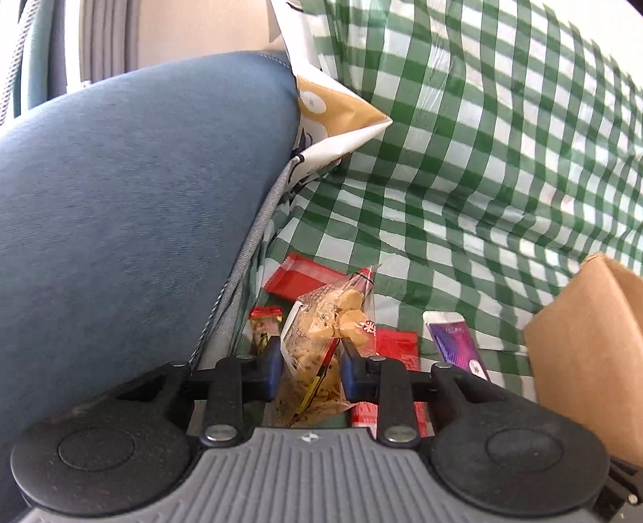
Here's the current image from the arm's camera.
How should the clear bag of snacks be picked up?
Gently, so the contents don't get crushed.

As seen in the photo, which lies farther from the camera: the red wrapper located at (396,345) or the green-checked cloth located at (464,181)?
The green-checked cloth.

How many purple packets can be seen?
There is one purple packet.

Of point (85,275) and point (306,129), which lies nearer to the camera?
Point (85,275).

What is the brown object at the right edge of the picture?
It looks like a plain brown cardboard box.

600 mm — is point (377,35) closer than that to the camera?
Yes.

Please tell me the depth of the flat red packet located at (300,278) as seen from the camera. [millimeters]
268 mm.

